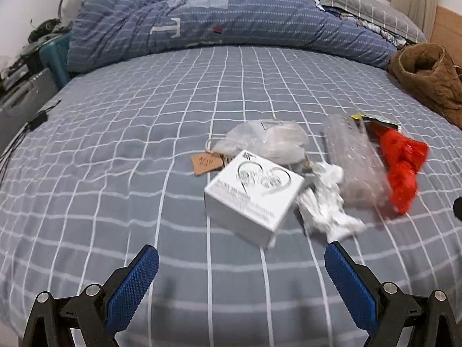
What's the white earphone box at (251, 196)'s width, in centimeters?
7.0 cm.
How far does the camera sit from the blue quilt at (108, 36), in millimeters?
517 mm.
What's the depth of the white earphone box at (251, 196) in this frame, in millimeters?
176 mm.
